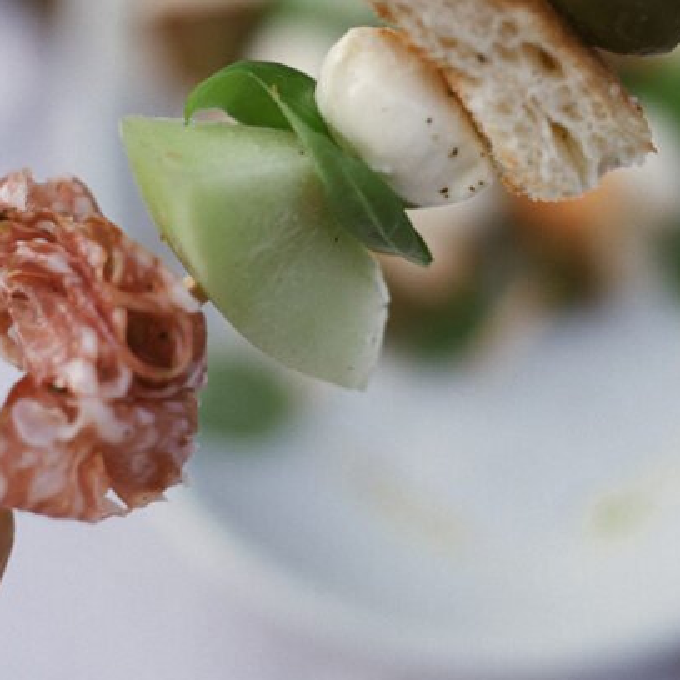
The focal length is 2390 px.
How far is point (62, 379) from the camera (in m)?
0.297
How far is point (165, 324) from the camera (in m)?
0.301
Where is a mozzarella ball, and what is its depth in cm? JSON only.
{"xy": [400, 117], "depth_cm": 30.2}
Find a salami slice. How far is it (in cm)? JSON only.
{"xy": [72, 352], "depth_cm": 29.7}
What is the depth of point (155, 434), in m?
0.301
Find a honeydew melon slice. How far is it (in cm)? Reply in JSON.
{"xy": [262, 244], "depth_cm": 31.1}
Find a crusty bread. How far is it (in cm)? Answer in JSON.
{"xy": [505, 57], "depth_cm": 29.0}
